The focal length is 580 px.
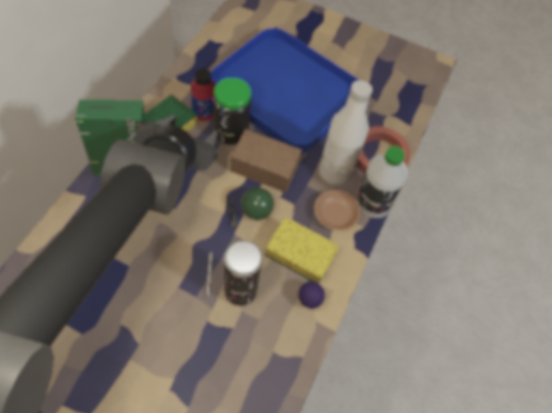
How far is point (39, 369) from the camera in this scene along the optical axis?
447 mm

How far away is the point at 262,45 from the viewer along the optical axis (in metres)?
1.203

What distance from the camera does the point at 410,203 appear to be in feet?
6.173

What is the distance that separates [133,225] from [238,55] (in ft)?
2.043

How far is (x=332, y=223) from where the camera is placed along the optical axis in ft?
3.317

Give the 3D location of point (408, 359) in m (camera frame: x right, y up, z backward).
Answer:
(0.358, -0.409, -1.640)

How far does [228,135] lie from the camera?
3.418 ft

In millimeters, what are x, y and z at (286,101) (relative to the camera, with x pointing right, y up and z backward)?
(21, 209, -1135)

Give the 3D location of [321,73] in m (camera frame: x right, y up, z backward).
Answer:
(0.095, 0.273, -1.177)

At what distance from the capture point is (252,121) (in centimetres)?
109.7

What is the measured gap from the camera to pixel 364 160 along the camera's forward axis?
41.58 inches

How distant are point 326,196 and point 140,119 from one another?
35.1 cm

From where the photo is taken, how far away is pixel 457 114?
2.077 metres

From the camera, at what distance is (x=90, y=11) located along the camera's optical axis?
1.203m
